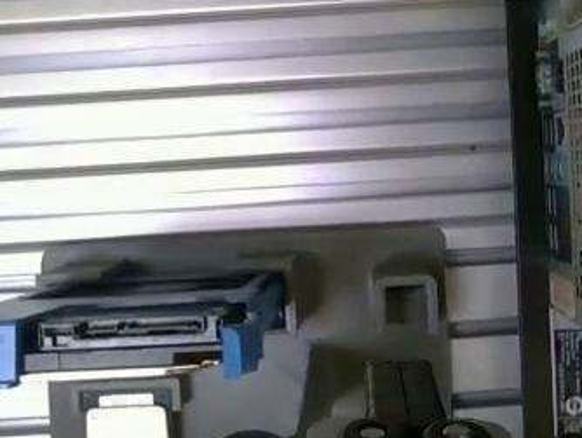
Find the distance between point column 72, row 205 and point column 265, row 372. Measure in centimetres.
Answer:
13.9 cm
How far away does point column 110, row 267 sit from the point where this was shot (centimetres)?
Answer:
36.0 cm
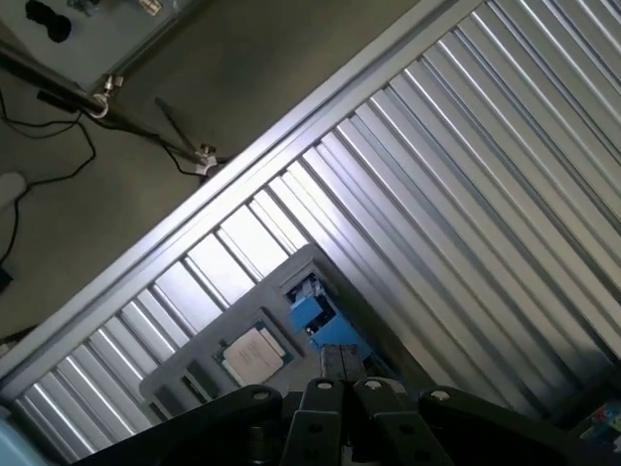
Find the distance between point column 614, row 257 and point column 495, row 242. Measure in centimetres.
Answer:
10.8 cm
How far away does point column 495, row 242 sit from the point where this was shot (centimetres)?
Answer:
34.9 cm
